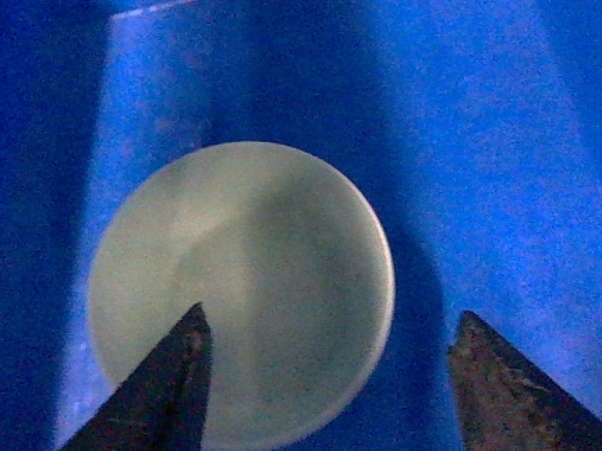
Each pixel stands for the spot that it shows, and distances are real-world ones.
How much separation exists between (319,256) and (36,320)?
0.15m

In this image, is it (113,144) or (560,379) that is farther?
(113,144)

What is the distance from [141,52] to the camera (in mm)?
345

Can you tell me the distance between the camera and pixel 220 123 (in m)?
0.31

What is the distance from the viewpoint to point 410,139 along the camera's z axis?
288mm

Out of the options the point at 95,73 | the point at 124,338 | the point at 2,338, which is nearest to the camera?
the point at 124,338

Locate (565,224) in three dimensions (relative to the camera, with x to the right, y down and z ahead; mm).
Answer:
(120, -1, 257)

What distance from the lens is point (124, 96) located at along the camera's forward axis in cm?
33.3

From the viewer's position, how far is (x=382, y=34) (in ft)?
1.04

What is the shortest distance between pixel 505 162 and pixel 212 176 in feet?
0.47

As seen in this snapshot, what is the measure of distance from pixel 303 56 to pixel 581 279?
0.614 feet

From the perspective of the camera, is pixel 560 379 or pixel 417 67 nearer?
pixel 560 379

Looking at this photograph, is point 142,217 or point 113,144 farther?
point 113,144

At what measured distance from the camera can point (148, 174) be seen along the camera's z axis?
1.005 ft

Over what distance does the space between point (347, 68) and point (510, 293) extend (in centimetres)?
15.0

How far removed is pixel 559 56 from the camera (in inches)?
11.23

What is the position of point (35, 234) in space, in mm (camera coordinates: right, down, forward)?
(-147, 5, 303)

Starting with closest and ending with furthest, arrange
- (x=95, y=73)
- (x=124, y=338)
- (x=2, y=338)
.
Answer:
(x=124, y=338) → (x=2, y=338) → (x=95, y=73)

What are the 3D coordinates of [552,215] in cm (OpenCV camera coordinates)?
(11.5, -0.5, 26.0)

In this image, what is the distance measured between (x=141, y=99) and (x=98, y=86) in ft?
0.11

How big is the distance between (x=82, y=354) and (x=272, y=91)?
17.3 cm

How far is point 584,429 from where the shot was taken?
75mm

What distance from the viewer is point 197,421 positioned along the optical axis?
0.308ft
